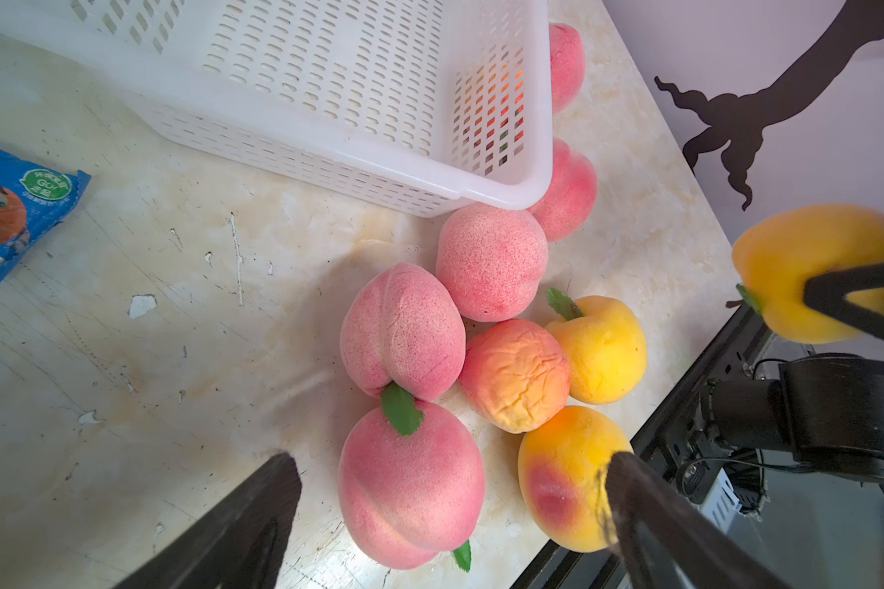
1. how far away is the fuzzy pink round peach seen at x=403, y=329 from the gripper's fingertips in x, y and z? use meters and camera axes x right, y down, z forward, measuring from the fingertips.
-0.023, -0.029, 0.077
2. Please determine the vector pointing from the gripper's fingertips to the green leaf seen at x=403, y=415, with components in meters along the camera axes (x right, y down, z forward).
-0.021, 0.008, 0.064
